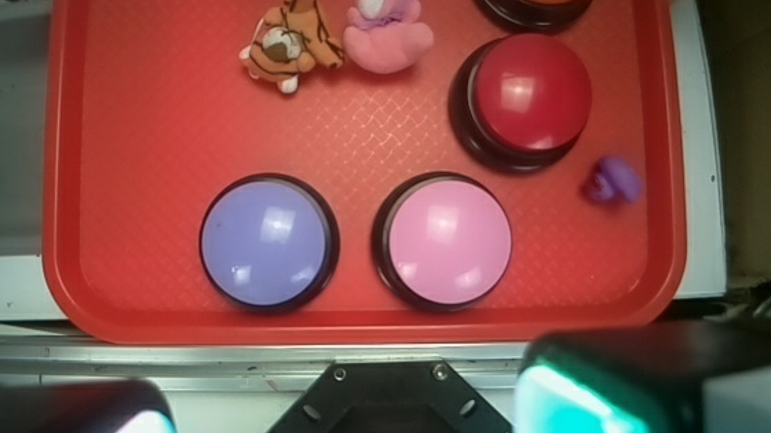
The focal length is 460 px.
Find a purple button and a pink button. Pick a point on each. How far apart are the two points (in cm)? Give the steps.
Purple button: at (269, 242), depth ≈ 25.1 cm
Pink button: at (444, 242), depth ≈ 25.6 cm
Gap across the image ≈ 9.7 cm
Depth gap = 25.6 − 25.1 = 0.5 cm
Distance = √(gap across the image² + depth gap²) = √(9.7² + 0.5²) = 9.7 cm
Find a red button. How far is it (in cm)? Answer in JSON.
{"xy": [527, 98], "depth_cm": 25.7}
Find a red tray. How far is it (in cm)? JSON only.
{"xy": [86, 140], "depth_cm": 28.6}
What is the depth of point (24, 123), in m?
0.29
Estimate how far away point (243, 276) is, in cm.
25.3
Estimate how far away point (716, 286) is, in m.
0.29
